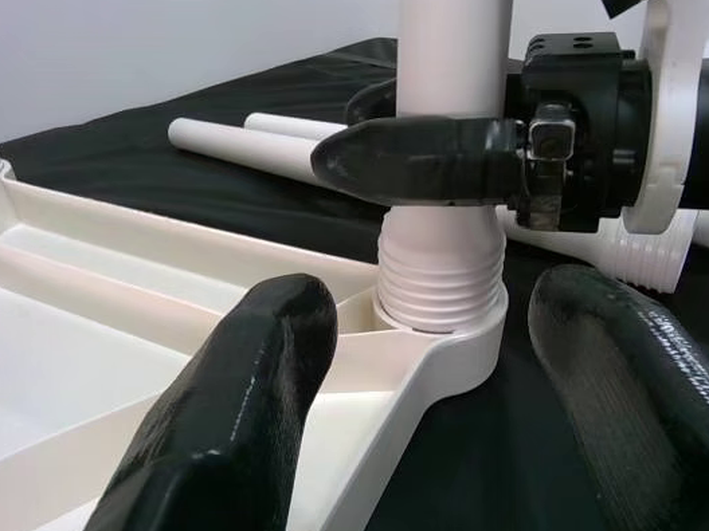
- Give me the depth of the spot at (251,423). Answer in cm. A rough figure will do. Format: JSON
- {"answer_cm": 6}
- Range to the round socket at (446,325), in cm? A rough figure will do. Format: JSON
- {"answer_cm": 21}
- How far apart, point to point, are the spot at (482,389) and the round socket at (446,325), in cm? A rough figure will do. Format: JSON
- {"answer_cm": 4}
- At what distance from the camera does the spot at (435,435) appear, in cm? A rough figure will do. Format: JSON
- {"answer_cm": 21}
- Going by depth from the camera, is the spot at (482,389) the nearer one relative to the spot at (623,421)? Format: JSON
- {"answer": false}
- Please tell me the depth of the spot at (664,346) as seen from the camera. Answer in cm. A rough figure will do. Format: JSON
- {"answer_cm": 7}
